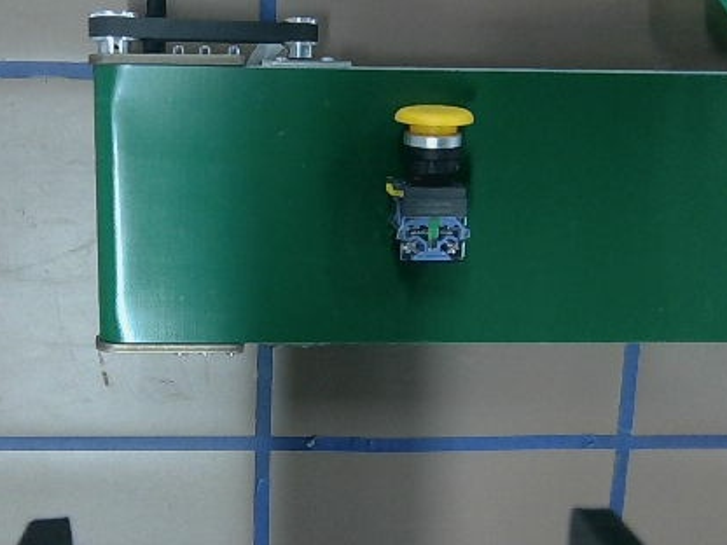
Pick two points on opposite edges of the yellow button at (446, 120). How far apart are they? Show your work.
True span ≈ 4.1 cm
Edge pixels: (395, 120), (474, 120)
Span in the image = 474 − 395 = 79 px
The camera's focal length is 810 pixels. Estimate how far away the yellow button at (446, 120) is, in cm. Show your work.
Depth = focal length × true span / span in the image = 810 × 4.1 / 79 = 42.0 cm
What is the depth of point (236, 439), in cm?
52.9
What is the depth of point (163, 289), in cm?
43.7
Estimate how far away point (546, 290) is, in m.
0.443
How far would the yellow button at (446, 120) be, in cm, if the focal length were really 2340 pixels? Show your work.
Depth = focal length × true span / span in the image = 2340 × 4.1 / 79 = 121.4 cm
